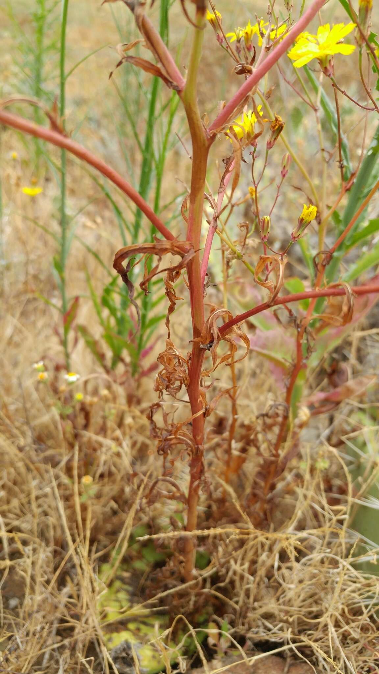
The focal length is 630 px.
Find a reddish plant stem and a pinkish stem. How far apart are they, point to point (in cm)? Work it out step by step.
Reddish plant stem: at (193, 288), depth ≈ 25.1 cm
Pinkish stem: at (214, 226), depth ≈ 25.3 cm
Offset in the image plane ≈ 2.6 cm
Depth offset = 25.3 - 25.1 = 0.2 cm
Distance = √(offset in the image plane² + depth offset²) = √(2.6² + 0.2²) = 2.6 cm
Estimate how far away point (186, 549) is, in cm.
33.7
